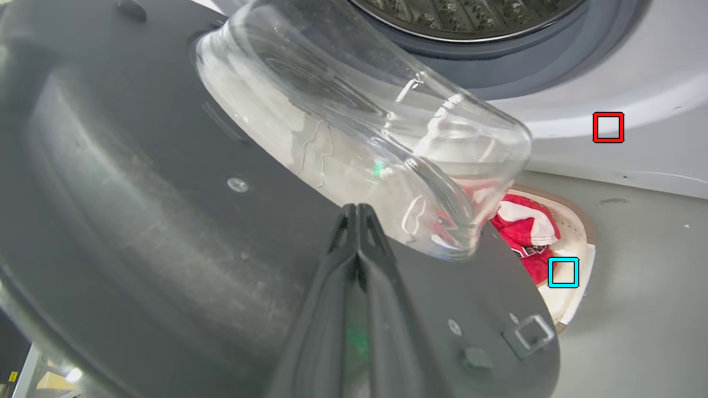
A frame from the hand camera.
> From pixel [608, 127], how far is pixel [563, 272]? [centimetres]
31.8 centimeters
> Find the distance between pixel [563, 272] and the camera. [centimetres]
49.6 centimeters
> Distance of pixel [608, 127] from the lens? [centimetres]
29.4 centimeters
